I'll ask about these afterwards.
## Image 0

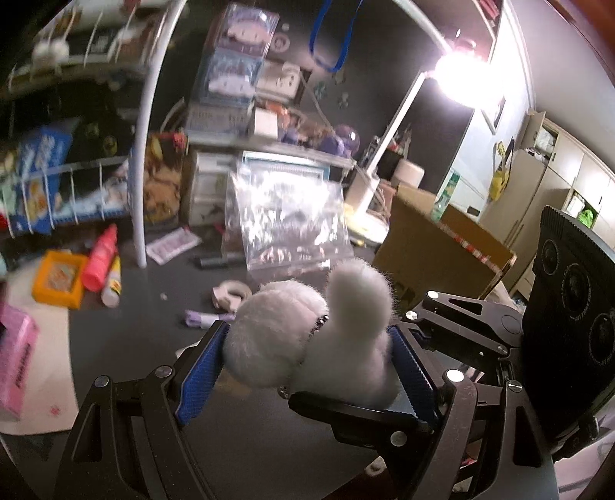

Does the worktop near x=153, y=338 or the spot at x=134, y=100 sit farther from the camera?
spot at x=134, y=100

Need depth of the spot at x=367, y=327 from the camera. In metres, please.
0.090

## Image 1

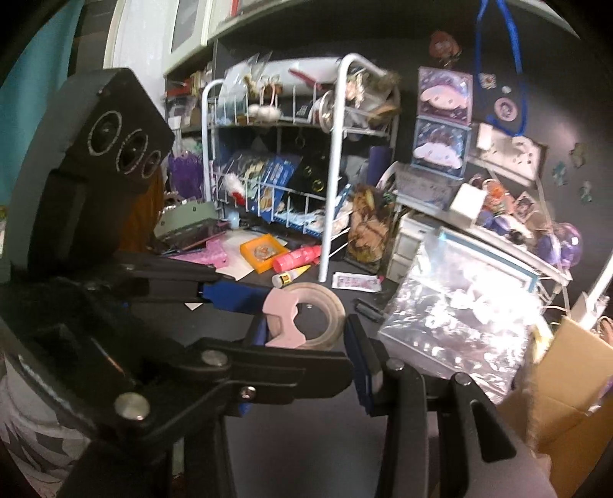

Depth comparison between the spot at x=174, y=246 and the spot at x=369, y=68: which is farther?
spot at x=174, y=246

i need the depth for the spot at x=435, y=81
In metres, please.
0.238

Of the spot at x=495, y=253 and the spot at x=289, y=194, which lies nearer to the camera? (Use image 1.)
spot at x=495, y=253

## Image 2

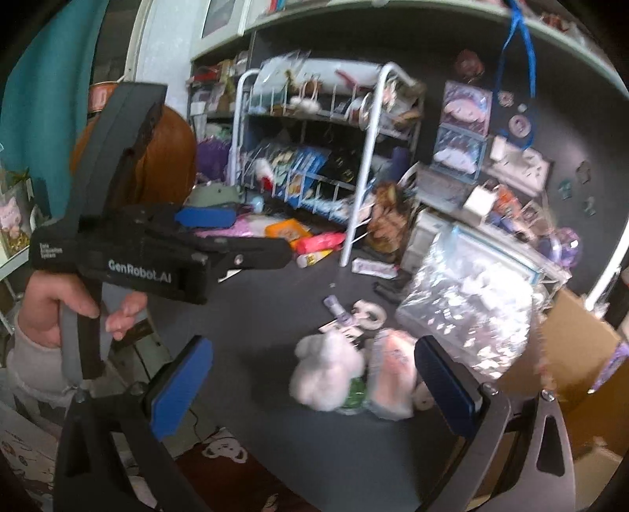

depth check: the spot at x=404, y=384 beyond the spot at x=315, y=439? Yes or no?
yes

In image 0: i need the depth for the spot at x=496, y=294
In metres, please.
1.187

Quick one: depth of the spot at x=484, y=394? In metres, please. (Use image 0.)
0.062

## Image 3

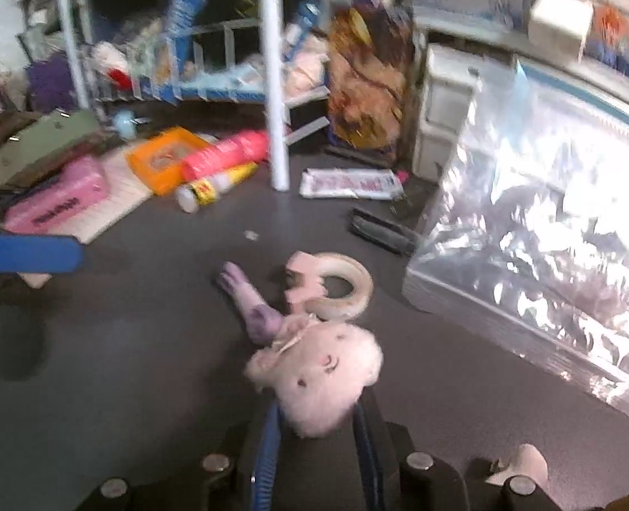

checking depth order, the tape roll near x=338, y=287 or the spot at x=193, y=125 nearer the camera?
tape roll near x=338, y=287

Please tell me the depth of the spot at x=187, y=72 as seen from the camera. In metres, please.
0.277

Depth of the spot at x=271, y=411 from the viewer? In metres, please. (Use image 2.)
0.209

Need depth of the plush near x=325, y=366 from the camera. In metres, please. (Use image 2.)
0.194

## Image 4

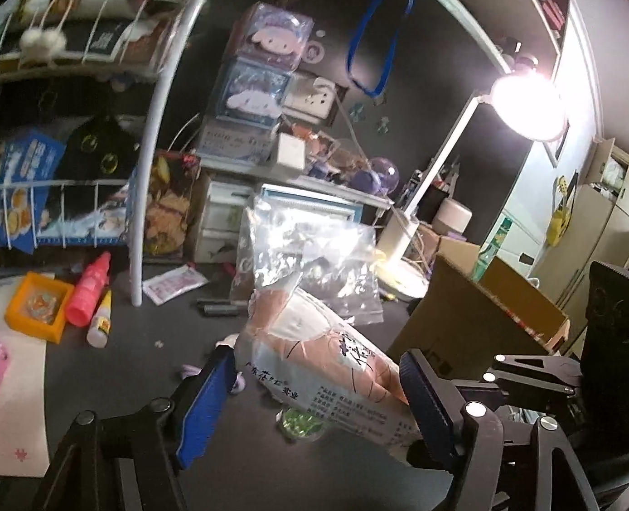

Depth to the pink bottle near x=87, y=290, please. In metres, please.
0.221

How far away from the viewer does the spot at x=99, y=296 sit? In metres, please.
0.249

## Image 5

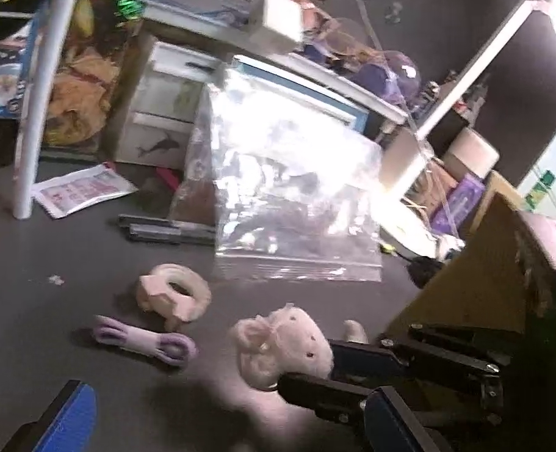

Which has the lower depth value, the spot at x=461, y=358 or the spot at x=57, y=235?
spot at x=461, y=358

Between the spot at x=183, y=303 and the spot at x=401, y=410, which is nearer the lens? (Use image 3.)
spot at x=401, y=410

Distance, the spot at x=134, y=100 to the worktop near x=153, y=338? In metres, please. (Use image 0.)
0.405

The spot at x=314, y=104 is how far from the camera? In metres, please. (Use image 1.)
0.291

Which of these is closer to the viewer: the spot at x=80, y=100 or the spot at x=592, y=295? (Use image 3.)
spot at x=592, y=295

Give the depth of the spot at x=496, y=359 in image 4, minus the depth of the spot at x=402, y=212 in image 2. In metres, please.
-0.275

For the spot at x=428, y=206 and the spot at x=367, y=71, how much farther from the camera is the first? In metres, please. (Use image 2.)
0.122

